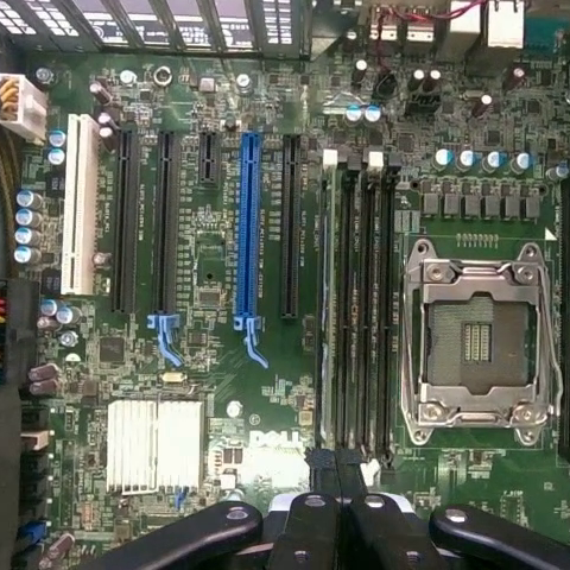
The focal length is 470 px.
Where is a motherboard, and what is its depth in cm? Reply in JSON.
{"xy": [366, 248], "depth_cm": 23.9}
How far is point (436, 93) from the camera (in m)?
0.240
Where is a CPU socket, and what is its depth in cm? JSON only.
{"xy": [480, 365], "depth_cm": 23.8}
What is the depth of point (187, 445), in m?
0.226
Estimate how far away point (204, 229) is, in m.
0.238
